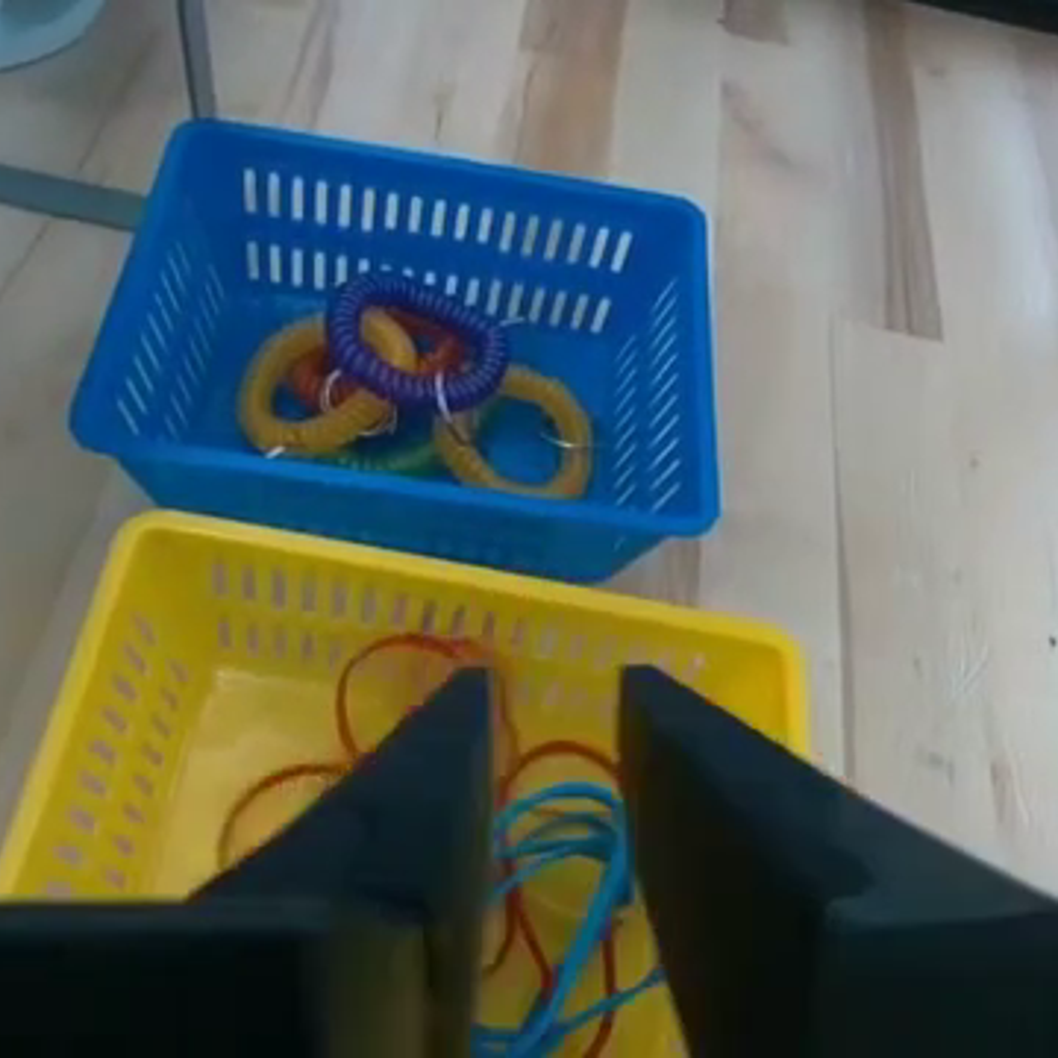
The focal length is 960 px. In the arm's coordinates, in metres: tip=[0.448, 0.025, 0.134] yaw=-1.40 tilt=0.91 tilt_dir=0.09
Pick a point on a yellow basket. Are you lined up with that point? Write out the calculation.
Yellow basket: at (409, 574)
Where the gripper would land if it went straight down: (458, 925)
Offset right in the picture: about -0.017 m
Offset up in the picture: about 0.062 m
Picture right, in the arm's axes = (cos(yaw), sin(yaw)) = (cos(-1.40), sin(-1.40)) = (0.170, -0.985)
Picture up, in the arm's axes = (-sin(yaw), cos(yaw)) = (0.985, 0.170)
Move = offset right * picture right + offset up * picture up = -0.017 * (0.170, -0.985) + 0.062 * (0.985, 0.170) = (0.058, 0.027) m
Target = tip + move = (0.448, 0.025) + (0.058, 0.027) = (0.506, 0.052) m
Distance to move = sqrt(0.058^2 + 0.027^2) = 0.064 m
Lined up (within 0.02 m)? 0.064 >= 0.02, so no
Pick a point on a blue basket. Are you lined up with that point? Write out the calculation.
Blue basket: at (409, 218)
Where the gripper would land if it went straight down: (458, 925)
Offset right in the picture: about -0.021 m
Offset up in the picture: about 0.191 m
Picture right, in the arm's axes = (cos(yaw), sin(yaw)) = (cos(-1.40), sin(-1.40)) = (0.170, -0.985)
Picture up, in the arm's axes = (-sin(yaw), cos(yaw)) = (0.985, 0.170)
Move = offset right * picture right + offset up * picture up = -0.021 * (0.170, -0.985) + 0.191 * (0.985, 0.170) = (0.185, 0.053) m
Target = tip + move = (0.448, 0.025) + (0.185, 0.053) = (0.633, 0.078) m
Distance to move = sqrt(0.185^2 + 0.053^2) = 0.192 m
Lined up (within 0.02 m)? 0.192 >= 0.02, so no
